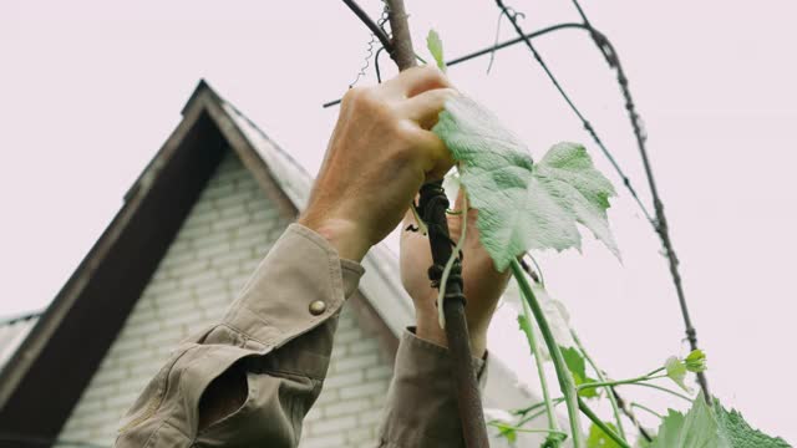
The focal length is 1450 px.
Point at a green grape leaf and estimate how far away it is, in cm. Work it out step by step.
Pixel: (524, 186)
Edge pixels: (440, 121), (617, 255)
Apparent span = √((617 - 440)² + (255 - 121)²) = 222 px
Real span ≈ 10.9 cm
Depth = focal length × real span / apparent span = 1450 × 10.9 / 222 = 71.2 cm
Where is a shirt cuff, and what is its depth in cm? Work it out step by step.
Pixel: (293, 289)
Edge pixels: (240, 332), (336, 253)
Apparent span = √((336 - 240)² + (332 - 253)²) = 124 px
Real span ≈ 7.2 cm
Depth = focal length × real span / apparent span = 1450 × 7.2 / 124 = 84.2 cm
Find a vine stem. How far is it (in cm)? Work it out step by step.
Pixel: (539, 367)
Edge pixels: (523, 300), (554, 429)
Apparent span = √((554 - 523)² + (429 - 300)²) = 133 px
Real span ≈ 7.3 cm
Depth = focal length × real span / apparent span = 1450 × 7.3 / 133 = 79.6 cm
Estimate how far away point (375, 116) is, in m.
0.800
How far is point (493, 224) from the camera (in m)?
0.672
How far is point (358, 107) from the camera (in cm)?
81.2
